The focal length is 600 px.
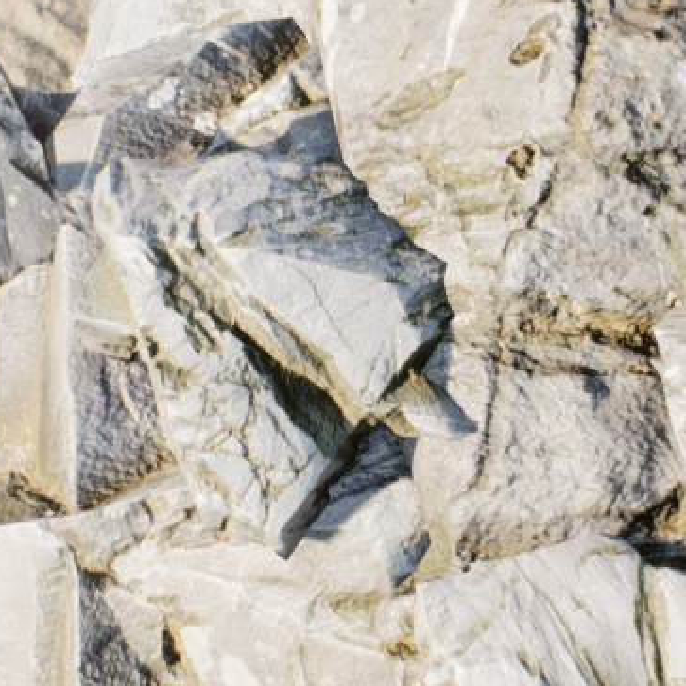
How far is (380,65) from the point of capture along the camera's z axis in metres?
9.27

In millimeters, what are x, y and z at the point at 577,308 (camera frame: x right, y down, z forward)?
(3088, -461, 7987)

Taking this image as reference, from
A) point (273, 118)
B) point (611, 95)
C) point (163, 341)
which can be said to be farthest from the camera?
point (273, 118)

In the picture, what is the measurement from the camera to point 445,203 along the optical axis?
8.59 m

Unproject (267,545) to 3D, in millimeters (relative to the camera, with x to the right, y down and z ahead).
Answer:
(-1152, 3062, 9294)

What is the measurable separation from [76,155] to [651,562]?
11.3m

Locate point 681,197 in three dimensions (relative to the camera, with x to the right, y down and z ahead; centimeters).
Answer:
(426, -184, 759)

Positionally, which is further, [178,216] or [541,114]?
[178,216]

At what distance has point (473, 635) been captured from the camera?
805 cm

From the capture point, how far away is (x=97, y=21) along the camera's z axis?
1776cm

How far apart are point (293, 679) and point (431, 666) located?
93.1 inches

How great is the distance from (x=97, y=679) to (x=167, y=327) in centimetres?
599

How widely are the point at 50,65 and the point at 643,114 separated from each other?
20094mm

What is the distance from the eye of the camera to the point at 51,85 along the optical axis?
19.9 metres

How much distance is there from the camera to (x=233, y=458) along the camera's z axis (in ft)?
28.5

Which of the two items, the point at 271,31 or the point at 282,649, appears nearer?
the point at 282,649

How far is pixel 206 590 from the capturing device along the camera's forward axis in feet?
31.6

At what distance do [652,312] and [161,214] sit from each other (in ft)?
23.3

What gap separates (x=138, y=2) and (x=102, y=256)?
9.68 meters

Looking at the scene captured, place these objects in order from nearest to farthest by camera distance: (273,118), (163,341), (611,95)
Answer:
(611,95) → (163,341) → (273,118)

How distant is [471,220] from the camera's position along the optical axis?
8.36 metres

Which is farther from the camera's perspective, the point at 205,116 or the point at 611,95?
the point at 205,116

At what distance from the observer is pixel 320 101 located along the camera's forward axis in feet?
33.0
